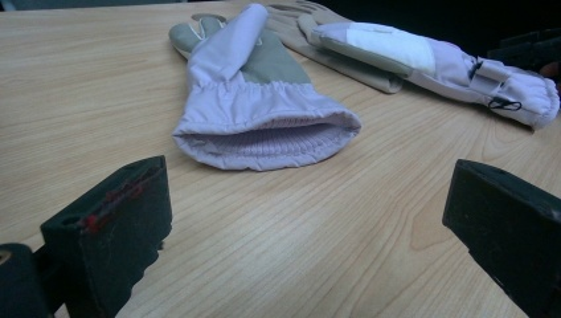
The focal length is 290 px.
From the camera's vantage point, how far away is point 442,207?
0.180m

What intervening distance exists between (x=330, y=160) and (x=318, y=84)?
0.398 ft

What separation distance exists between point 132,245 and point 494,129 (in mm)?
319

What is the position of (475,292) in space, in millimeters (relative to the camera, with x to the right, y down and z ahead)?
(95, 65, 138)

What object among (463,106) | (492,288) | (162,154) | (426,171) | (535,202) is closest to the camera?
(535,202)

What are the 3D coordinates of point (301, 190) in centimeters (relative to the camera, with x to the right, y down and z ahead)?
(1.3, 1.9, 17.5)

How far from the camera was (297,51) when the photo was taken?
356 millimetres

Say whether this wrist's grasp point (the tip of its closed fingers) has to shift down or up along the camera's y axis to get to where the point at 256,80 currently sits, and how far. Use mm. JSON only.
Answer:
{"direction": "up", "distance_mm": 68}

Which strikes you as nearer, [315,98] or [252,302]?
[252,302]

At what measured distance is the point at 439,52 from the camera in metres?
0.285

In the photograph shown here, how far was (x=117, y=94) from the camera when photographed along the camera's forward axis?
22.9 centimetres

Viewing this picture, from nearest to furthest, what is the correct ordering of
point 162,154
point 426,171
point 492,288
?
point 492,288, point 162,154, point 426,171

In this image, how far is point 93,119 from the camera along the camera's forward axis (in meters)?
0.200

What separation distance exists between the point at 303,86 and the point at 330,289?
133 millimetres

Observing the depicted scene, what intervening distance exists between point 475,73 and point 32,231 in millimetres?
358

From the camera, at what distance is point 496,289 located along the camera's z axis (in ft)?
0.462

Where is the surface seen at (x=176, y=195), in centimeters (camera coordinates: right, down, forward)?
(-5.7, 2.0, 15.8)

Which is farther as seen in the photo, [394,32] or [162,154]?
[394,32]

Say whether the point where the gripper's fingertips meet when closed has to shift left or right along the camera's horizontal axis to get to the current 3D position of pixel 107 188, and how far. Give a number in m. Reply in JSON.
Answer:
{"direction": "left", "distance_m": 0.051}

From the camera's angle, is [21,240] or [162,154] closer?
[21,240]

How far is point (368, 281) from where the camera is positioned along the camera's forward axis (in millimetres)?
134

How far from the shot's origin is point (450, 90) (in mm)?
290

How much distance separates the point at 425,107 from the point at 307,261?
0.224 meters

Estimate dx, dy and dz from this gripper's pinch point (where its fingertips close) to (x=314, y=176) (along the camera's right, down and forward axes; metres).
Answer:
(0.012, 0.005, 0.073)

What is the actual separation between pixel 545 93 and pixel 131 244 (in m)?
0.361

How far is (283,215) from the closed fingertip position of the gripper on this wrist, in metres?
0.052

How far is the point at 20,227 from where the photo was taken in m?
0.131
